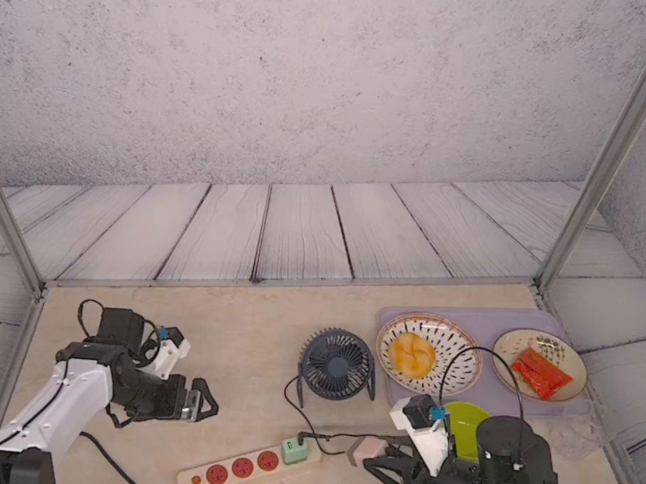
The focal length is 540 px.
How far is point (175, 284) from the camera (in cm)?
126.1
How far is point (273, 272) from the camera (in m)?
1.259
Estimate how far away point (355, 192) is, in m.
1.089
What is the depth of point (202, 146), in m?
1.017
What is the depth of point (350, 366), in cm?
97.0
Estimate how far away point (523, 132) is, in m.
0.996
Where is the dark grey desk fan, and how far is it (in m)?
(342, 349), 0.970 m
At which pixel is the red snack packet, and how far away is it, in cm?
(530, 368), 104.5 cm
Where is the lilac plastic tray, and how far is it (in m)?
(489, 325), 1.120 m
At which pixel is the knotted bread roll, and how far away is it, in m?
(412, 356), 1.049 m
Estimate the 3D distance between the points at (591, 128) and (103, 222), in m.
0.967
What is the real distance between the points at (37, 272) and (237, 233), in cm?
48.1
